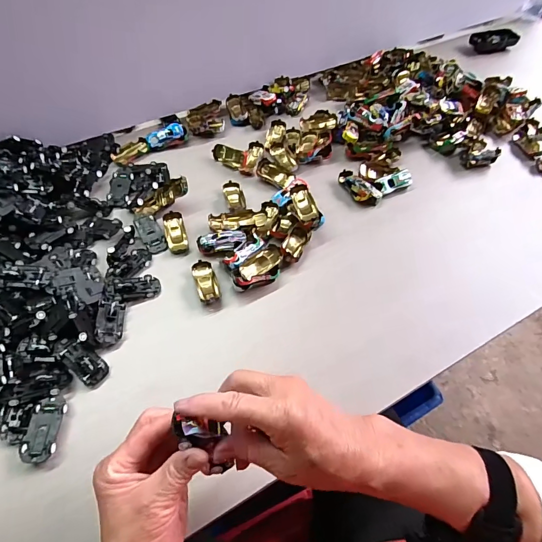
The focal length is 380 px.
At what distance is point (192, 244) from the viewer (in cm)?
53.1

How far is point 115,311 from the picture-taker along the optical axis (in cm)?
45.0

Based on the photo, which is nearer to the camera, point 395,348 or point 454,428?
point 395,348

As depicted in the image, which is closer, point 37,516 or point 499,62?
point 37,516

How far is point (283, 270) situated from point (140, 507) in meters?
0.322

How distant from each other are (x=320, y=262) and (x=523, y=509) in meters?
0.335

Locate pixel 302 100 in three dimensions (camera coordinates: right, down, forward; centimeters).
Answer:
(5.9, -32.0, 70.5)

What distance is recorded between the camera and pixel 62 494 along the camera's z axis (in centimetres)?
36.5

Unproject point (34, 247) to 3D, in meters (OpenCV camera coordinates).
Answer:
(-0.307, -0.031, 0.488)

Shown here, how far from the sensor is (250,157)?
2.054 ft

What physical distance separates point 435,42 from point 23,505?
1.080 m

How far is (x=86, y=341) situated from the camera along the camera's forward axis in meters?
0.420

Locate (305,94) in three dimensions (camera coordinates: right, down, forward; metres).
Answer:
(0.065, -0.335, 0.713)

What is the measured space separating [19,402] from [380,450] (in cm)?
36.3

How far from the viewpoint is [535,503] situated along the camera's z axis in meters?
0.270

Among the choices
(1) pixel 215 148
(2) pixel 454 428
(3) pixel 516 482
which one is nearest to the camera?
(3) pixel 516 482

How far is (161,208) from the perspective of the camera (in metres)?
0.559

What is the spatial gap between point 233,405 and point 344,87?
0.673m

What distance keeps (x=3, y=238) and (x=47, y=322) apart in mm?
139

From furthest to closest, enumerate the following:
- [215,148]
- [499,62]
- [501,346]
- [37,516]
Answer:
[501,346] → [499,62] → [215,148] → [37,516]

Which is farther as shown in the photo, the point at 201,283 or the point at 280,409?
the point at 201,283

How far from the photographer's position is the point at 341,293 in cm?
50.3

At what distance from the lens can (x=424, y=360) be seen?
46.3 cm
